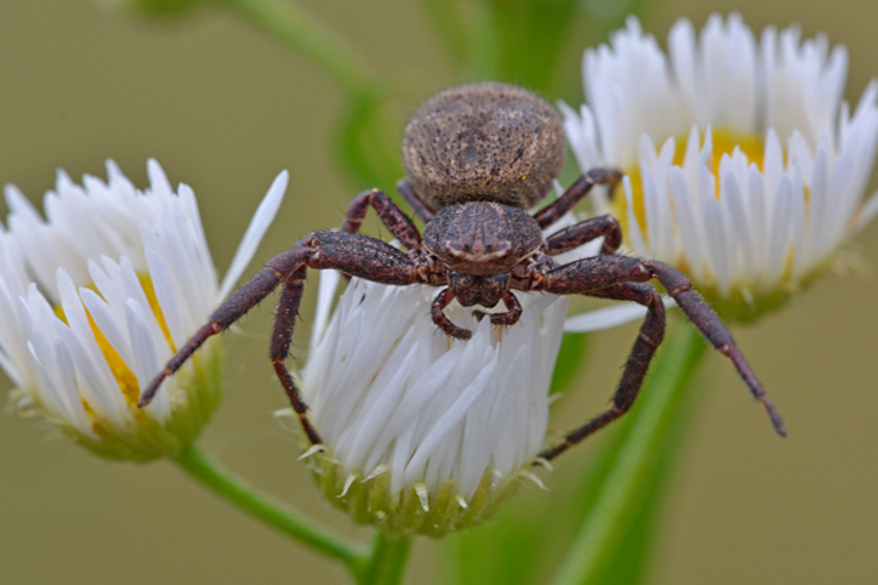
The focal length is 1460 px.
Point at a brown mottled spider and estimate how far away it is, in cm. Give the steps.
Pixel: (484, 243)
Endpoints: (226, 301), (689, 283)
Apparent size = √((689 - 226)² + (301 - 283)²) = 463 px
True size ≈ 1.5 cm
Depth = focal length · true size / apparent size = 1460 · 1.5 / 463 = 4.7 cm
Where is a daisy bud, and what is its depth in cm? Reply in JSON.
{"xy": [425, 404], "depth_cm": 4.1}
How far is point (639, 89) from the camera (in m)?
0.051
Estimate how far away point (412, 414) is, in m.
0.041
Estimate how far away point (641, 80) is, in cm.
5.1
